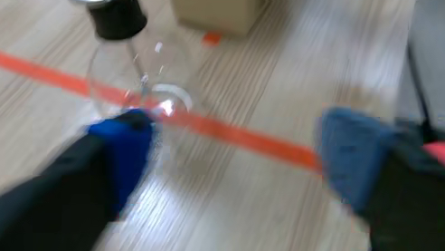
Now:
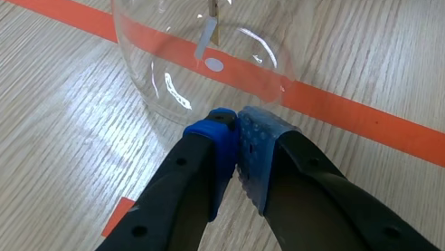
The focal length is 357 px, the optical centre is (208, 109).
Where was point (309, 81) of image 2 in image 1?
[212, 116]
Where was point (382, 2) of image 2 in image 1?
[265, 63]
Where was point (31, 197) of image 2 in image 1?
hidden
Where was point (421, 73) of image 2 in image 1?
[280, 107]
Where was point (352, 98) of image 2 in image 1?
[236, 124]
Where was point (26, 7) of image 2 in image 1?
[48, 82]
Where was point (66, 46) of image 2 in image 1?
[72, 104]
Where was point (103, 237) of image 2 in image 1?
hidden
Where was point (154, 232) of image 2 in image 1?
on the gripper
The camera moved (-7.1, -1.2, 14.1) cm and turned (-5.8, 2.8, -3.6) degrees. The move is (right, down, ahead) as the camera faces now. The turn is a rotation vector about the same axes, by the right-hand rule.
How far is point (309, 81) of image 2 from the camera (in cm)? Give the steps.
Match in image 1: (212, 116)
Lens distortion: small
Without the rotation = (212, 116) rotated by (5.8, -2.8, 3.6) degrees = (195, 79)
Disparity in x = 195 - 309 = -114 px
Pixels from centre = 195 - 208 = -13 px
Depth = (focal length * move right - pixels from centre * move ahead) / disparity = (357 * (-7.1) - (-13) * 14.1) / (-114) = (-2534.7 - (-183.3)) / (-114) = -2351.4 / (-114) = 20.6 cm
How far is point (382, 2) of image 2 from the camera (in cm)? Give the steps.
Match in image 1: (265, 63)
Lens distortion: small
Without the rotation = (265, 63) rotated by (5.8, -2.8, 3.6) degrees = (252, 29)
Disparity in x = 252 - 382 = -130 px
Pixels from centre = 252 - 208 = 44 px
Depth = (focal length * move right - pixels from centre * move ahead) / disparity = (357 * (-7.1) - 44 * 14.1) / (-130) = (-2534.7 - 620.4) / (-130) = -3155.1 / (-130) = 24.3 cm
